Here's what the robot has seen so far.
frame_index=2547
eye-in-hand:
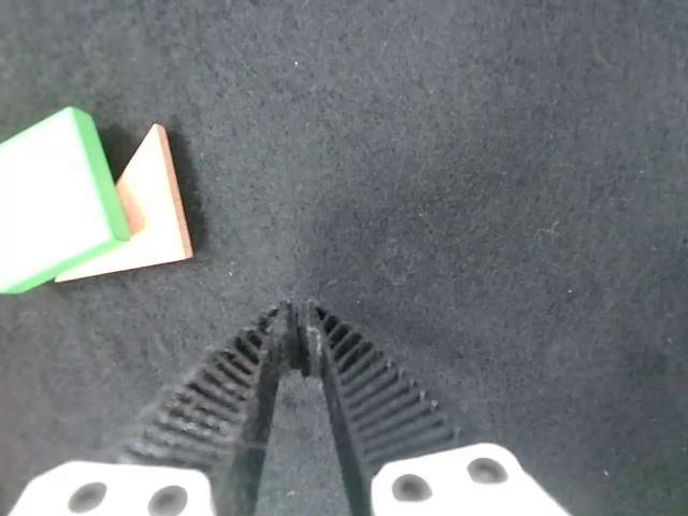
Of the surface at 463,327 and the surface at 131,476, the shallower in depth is the surface at 131,476.
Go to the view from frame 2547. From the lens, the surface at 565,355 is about 13.3 cm away.
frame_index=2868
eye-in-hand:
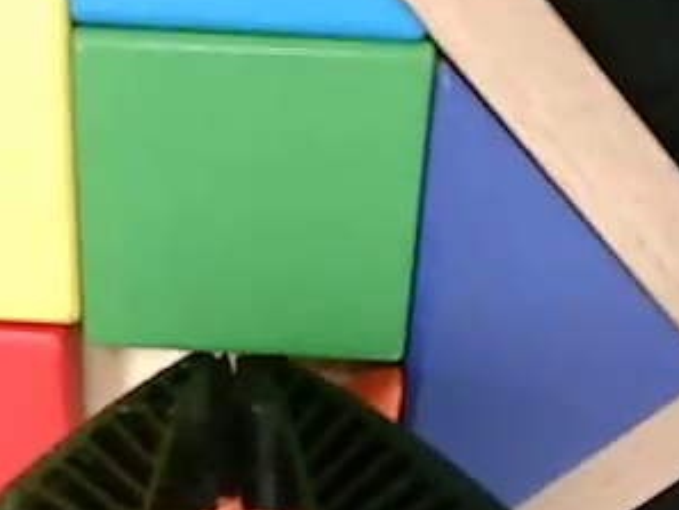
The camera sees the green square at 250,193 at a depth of 11.3 cm.
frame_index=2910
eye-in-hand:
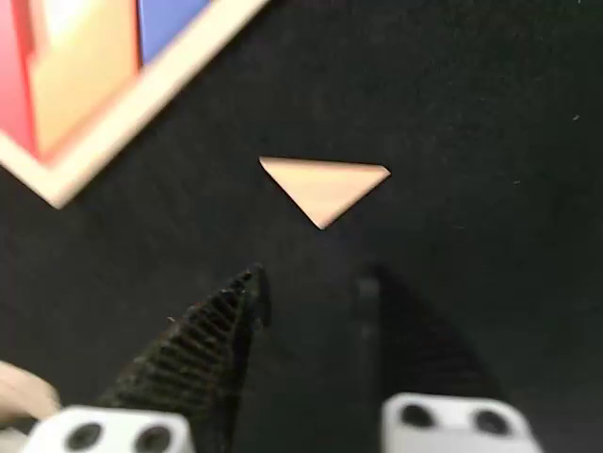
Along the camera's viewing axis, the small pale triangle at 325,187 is 17.4 cm out.
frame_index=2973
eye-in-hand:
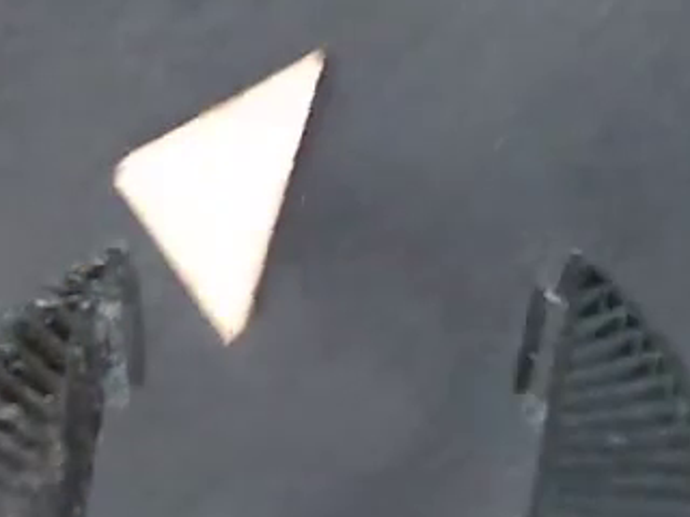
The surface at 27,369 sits 10.2 cm from the camera.
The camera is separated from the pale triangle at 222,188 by 15.8 cm.
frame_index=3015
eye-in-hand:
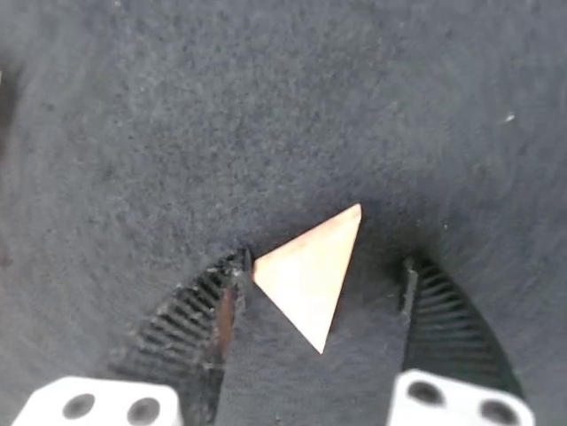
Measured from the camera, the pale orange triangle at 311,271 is 11.7 cm away.
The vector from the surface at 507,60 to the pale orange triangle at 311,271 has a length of 7.2 cm.
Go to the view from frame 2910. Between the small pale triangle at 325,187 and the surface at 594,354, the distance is 18.3 cm.
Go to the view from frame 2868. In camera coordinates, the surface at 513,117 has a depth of 11.2 cm.
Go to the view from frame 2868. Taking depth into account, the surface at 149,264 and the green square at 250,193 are 1.4 cm apart.
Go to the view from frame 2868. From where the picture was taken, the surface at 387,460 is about 10.4 cm away.
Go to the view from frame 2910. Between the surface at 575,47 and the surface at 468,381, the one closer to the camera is the surface at 468,381.
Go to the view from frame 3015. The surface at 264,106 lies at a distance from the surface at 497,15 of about 5.5 cm.
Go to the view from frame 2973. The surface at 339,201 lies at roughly 16.5 cm from the camera.
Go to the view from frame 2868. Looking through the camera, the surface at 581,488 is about 13.3 cm away.
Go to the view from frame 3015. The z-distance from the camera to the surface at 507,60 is 9.3 cm.
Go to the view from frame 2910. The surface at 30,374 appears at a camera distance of 19.2 cm.
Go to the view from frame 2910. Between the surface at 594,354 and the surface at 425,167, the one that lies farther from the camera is the surface at 594,354.
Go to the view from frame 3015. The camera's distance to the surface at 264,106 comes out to 9.7 cm.
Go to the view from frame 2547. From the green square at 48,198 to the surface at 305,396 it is 8.2 cm.
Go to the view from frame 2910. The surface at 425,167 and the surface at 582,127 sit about 6.8 cm from each other.
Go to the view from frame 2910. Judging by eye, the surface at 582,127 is 17.8 cm from the camera.
